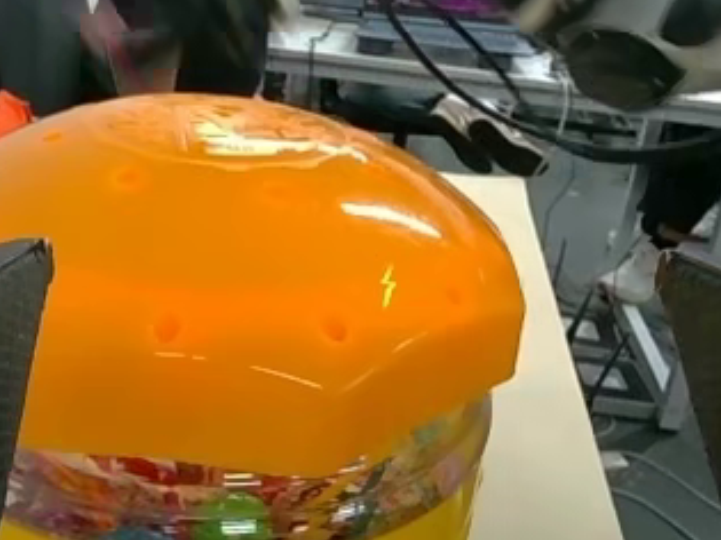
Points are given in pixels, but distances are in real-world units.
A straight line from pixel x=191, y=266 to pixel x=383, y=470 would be 56 mm long.
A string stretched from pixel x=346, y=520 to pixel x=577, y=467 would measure 300 mm.
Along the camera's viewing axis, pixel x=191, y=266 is 162 mm out.
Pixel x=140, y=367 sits 153 mm from the camera.
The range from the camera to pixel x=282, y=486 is 168 mm.
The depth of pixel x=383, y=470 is 179 mm.
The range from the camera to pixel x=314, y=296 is 163 mm.
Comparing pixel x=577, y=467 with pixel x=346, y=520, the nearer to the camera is pixel x=346, y=520.
